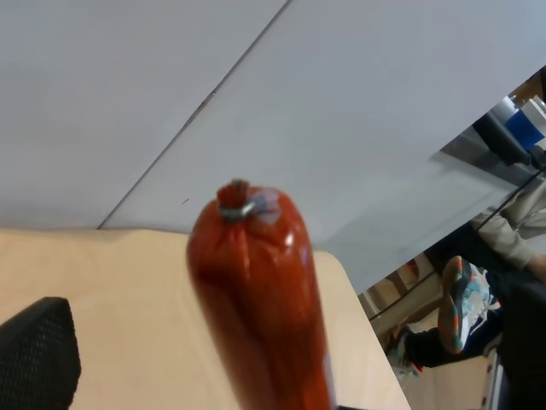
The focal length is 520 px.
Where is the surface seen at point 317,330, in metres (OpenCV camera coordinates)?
(0.010, 0.030, 0.128)

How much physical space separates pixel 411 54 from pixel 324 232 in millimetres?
385

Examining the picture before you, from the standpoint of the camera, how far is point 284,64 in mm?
506

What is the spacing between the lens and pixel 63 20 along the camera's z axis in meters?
0.38

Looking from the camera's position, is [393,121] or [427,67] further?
[393,121]

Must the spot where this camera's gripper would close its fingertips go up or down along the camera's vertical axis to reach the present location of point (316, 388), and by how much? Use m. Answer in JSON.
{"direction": "down", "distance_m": 0.020}

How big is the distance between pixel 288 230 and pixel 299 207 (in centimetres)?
66.8

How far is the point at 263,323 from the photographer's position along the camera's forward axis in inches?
4.38

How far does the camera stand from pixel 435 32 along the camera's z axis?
563 millimetres

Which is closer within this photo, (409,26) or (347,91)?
(409,26)

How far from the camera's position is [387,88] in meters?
0.61

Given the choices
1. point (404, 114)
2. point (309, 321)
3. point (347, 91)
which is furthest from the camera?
point (404, 114)

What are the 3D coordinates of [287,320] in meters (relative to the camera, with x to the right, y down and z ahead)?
(0.003, 0.025, 0.113)

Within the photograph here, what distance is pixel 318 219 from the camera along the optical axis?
2.752 ft

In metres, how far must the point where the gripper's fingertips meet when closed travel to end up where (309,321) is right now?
0.004

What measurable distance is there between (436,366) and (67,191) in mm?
1622

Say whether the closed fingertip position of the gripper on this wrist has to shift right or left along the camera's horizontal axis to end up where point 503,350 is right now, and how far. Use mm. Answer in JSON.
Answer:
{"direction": "right", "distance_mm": 49}

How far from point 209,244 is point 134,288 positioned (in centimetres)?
49.7

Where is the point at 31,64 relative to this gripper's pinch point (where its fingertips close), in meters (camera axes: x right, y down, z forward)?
(-0.189, -0.135, 0.278)

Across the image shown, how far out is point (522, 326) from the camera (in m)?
0.11

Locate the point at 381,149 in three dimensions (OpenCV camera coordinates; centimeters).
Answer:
(14.9, -8.0, 72.9)

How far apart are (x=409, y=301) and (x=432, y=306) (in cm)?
9.2

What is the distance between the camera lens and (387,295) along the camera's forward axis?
2.31m

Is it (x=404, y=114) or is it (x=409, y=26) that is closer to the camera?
(x=409, y=26)

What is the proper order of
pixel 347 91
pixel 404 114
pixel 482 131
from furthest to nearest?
pixel 482 131 → pixel 404 114 → pixel 347 91

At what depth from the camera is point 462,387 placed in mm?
2063

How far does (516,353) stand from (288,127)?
497mm
